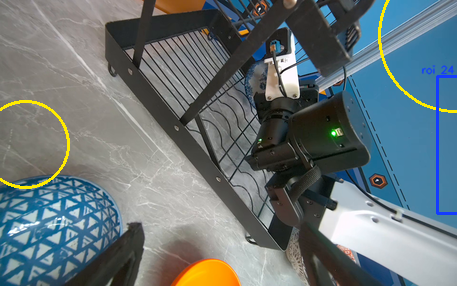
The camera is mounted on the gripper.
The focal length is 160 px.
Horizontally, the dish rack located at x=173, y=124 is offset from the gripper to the left.
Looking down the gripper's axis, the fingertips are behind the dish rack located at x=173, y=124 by 17.4cm.
